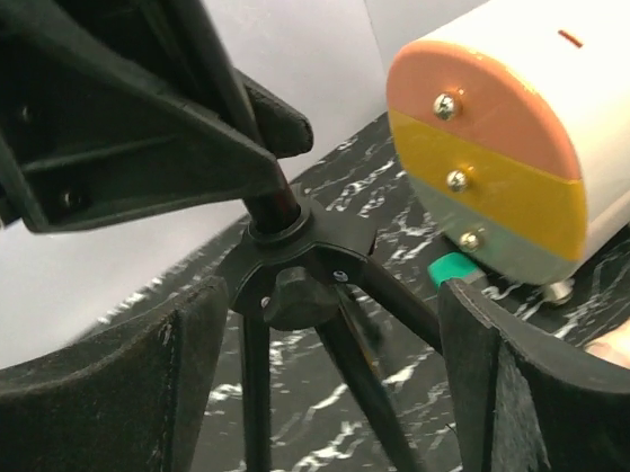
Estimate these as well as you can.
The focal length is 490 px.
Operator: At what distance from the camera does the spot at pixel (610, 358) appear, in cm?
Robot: 35.3 cm
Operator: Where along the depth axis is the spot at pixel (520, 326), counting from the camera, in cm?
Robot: 9.9 cm
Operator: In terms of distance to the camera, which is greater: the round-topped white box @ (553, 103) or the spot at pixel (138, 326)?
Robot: The round-topped white box @ (553, 103)
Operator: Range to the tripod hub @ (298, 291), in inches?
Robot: 6.7 in
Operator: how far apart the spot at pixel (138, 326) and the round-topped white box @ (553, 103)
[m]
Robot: 0.300 m
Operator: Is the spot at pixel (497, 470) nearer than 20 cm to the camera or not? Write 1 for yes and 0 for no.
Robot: 1
